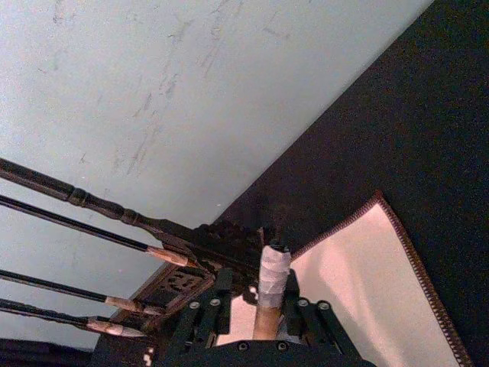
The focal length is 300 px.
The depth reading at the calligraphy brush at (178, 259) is 26.6 cm.
